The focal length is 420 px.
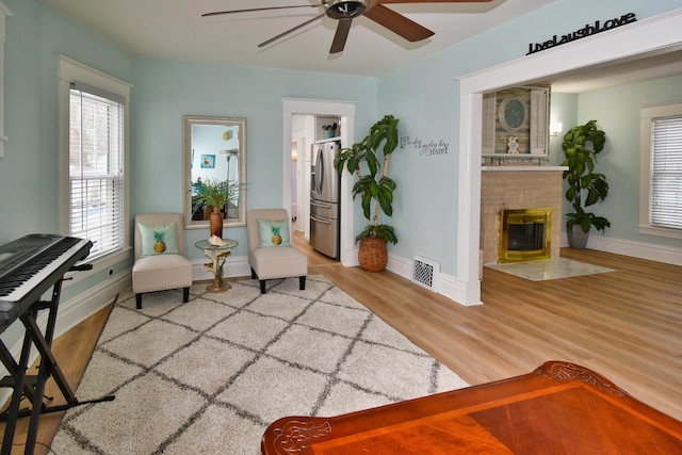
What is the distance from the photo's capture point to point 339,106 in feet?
18.5

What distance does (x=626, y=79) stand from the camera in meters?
6.24

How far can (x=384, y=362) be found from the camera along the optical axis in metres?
2.88

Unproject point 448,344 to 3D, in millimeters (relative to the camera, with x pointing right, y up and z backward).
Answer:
(816, -893, -3234)

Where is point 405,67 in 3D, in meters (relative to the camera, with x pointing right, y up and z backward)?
(0.78, 1.93, -5.12)

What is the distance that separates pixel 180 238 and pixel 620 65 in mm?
5767

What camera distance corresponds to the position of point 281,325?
3.56 meters

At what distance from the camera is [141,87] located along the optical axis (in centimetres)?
479

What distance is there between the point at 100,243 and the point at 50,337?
6.84ft

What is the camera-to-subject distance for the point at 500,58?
3.66m

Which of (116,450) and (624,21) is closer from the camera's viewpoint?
(116,450)

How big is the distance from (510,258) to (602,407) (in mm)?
5337

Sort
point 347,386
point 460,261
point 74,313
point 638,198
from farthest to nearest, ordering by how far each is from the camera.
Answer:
point 638,198 → point 460,261 → point 74,313 → point 347,386

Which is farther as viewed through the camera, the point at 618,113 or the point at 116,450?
the point at 618,113

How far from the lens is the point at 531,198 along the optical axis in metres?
6.43

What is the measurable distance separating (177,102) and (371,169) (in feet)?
7.92

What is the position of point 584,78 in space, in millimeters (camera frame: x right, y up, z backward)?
(3528, 2161, -6148)

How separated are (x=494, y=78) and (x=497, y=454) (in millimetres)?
3399

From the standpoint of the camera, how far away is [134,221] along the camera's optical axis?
4.71 metres

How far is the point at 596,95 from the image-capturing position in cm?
711

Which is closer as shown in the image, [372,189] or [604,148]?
[372,189]

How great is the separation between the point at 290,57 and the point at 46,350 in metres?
3.78

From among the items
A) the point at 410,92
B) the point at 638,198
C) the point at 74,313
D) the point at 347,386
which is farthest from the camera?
the point at 638,198
